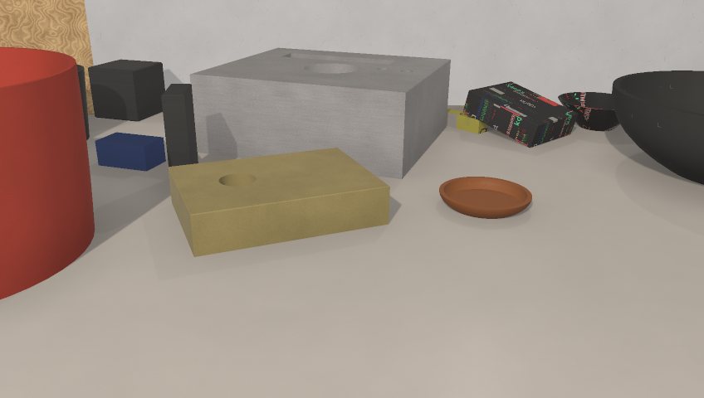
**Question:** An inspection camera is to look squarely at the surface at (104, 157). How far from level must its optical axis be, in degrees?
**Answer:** 0°.

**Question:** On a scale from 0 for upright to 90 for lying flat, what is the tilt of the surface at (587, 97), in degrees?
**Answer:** 40°.

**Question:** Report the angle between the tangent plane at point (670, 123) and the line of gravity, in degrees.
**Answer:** 11°.

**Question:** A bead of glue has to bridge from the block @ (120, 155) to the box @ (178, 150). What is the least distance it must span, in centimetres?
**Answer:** 3cm.

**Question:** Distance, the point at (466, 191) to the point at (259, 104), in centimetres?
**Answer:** 18cm.

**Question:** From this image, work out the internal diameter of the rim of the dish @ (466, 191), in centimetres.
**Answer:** 6cm.

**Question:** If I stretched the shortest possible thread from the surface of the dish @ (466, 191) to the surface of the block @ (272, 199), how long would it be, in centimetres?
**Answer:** 5cm.

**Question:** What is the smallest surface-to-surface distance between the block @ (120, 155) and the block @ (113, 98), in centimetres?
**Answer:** 11cm.

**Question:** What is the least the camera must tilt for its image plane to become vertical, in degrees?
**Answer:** 22°.

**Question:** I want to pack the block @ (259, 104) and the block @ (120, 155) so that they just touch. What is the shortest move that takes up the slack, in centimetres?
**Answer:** 3cm.

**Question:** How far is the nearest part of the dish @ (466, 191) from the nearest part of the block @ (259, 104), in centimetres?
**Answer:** 4cm.

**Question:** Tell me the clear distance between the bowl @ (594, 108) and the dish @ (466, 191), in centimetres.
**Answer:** 19cm.

